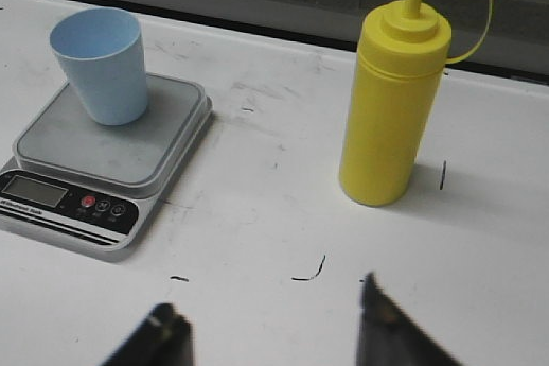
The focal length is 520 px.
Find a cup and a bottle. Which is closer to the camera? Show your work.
Cup: at (96, 42), depth ≈ 46.5 cm
Bottle: at (405, 41), depth ≈ 35.0 cm
Compare the depths: 35.0 < 46.5
Closer to the camera: bottle
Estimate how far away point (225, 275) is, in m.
0.427
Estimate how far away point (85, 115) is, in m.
0.496
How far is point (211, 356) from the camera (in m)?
0.384
